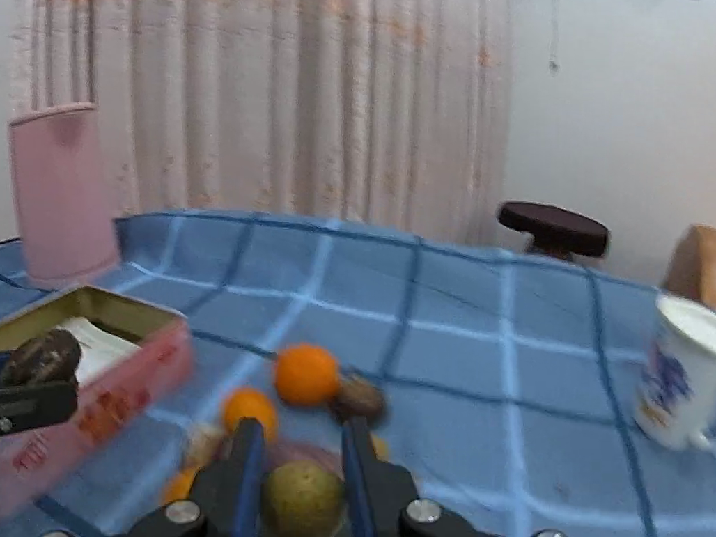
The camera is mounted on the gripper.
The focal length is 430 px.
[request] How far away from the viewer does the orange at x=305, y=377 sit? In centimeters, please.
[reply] It's roughly 28.5 cm from the lens.
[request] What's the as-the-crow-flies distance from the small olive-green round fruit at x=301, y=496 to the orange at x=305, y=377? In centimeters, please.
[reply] ~17.9 cm
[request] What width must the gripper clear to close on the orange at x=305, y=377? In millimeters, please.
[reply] Somewhere near 44 mm.
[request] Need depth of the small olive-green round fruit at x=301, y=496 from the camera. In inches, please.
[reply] I'd estimate 4.2 in.
